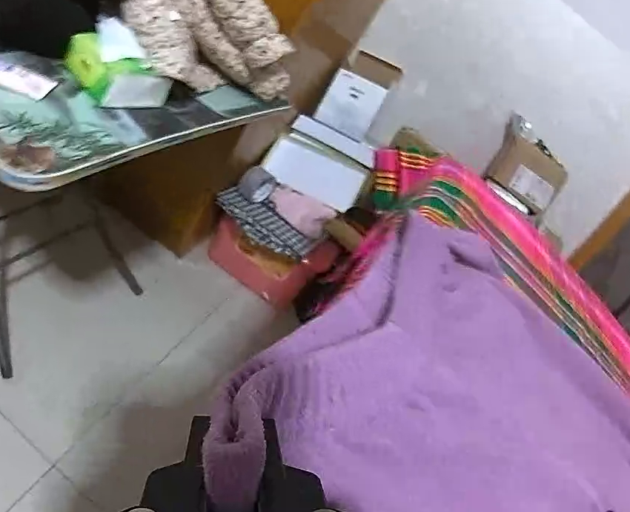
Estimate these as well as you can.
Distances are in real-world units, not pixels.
direct distance pixel (448, 342)–pixel (221, 469): 7.0 in
camera-to-pixel (221, 469) distance: 3.5 in
sensor-to-pixel (155, 346) distance: 38.8 in
larger camera distance pixel (422, 128) or pixel (415, 378): Pixel (422, 128)
